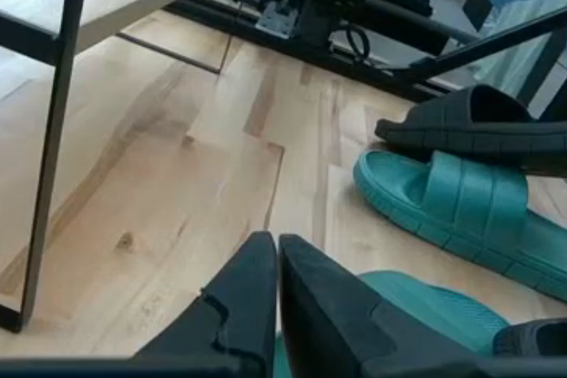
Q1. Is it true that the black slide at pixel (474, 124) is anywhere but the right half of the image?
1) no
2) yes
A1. 1)

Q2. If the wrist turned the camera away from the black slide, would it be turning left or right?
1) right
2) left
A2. 2)

